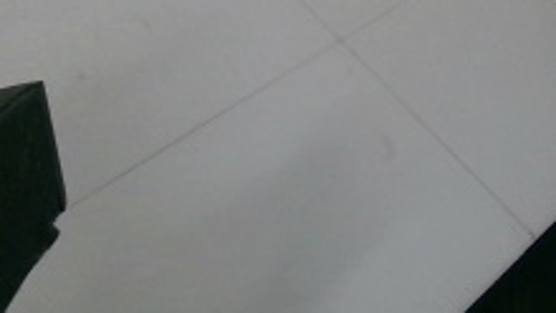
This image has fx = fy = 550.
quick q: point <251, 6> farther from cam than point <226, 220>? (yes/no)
Yes
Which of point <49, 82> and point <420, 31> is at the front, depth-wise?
Point <49, 82>
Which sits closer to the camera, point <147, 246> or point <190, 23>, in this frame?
Point <147, 246>
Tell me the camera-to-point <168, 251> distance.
Approximately 0.175 m
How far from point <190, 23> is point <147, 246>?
Approximately 0.092 m
